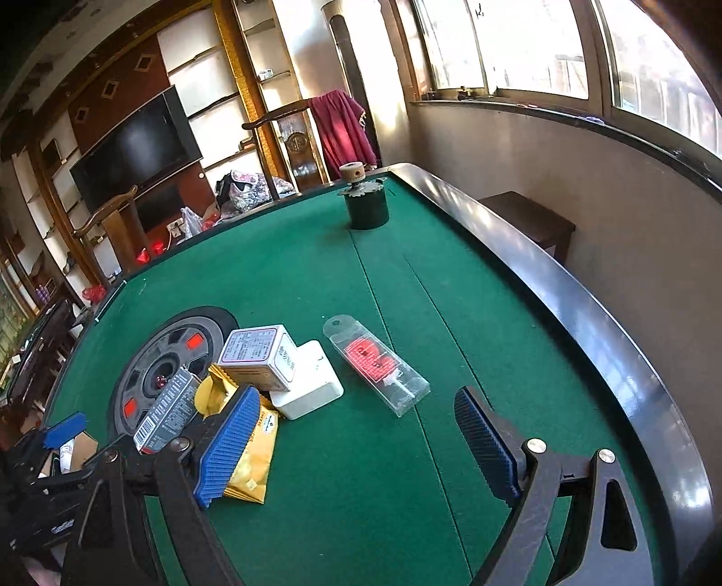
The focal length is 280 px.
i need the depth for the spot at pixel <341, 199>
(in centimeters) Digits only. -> 50.8
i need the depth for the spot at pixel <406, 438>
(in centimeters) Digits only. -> 17.0
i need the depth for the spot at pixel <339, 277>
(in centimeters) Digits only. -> 31.8
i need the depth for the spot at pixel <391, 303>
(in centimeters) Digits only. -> 26.9
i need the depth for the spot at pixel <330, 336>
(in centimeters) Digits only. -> 23.3
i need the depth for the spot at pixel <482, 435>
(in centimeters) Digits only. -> 8.0
